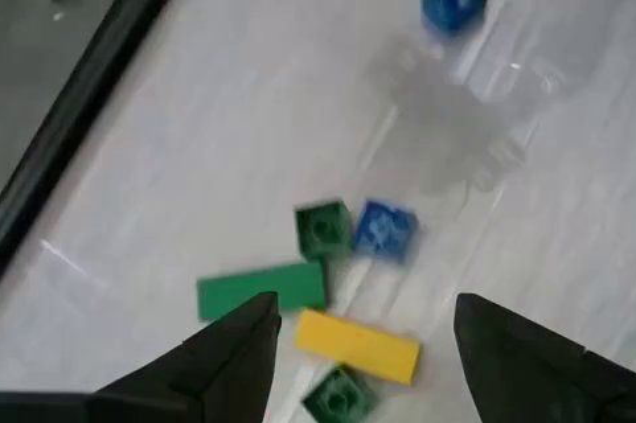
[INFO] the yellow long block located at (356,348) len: 76 millimetres
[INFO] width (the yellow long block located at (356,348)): 26 millimetres
